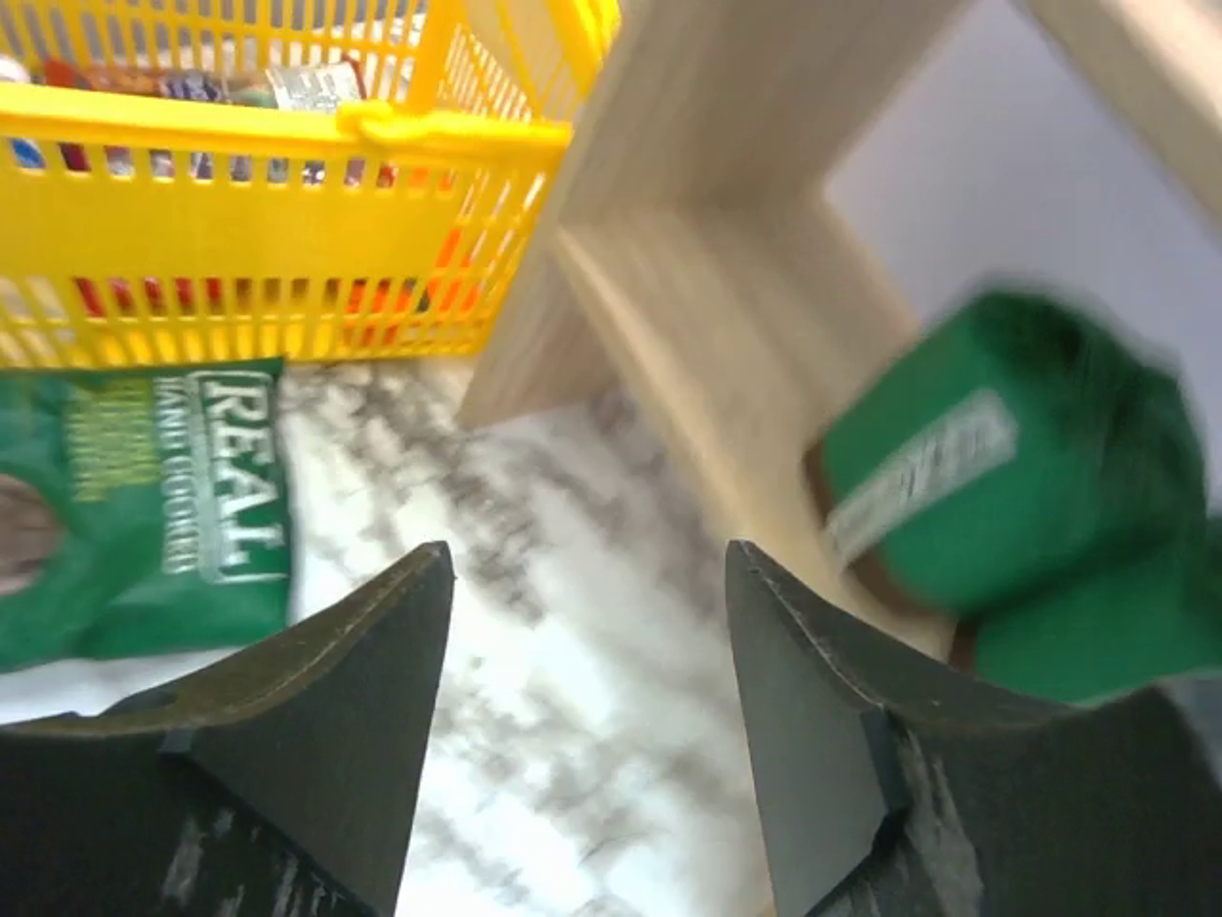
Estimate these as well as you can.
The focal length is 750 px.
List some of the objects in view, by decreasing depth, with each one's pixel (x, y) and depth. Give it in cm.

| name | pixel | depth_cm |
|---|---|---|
| green snack bag | [147, 511] | 40.0 |
| yellow plastic basket | [398, 222] | 39.4 |
| wooden shelf | [741, 335] | 38.2 |
| green snack bag | [1135, 623] | 25.6 |
| green snack bag | [1018, 446] | 25.4 |

